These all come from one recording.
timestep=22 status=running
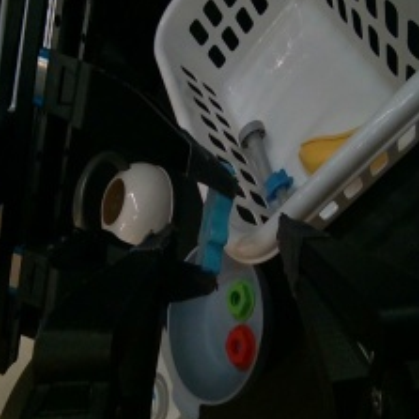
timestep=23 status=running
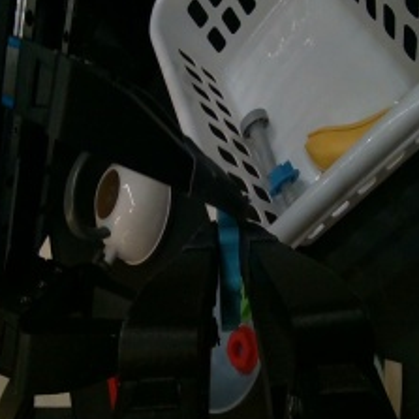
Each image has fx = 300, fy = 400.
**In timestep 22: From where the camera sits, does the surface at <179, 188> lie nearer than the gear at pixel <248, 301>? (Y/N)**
N

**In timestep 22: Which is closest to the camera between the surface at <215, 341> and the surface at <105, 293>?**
the surface at <105, 293>

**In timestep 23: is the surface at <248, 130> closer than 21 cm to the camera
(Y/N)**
N

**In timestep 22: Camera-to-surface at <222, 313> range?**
approximately 34 cm

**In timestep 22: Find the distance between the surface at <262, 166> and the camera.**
approximately 33 cm

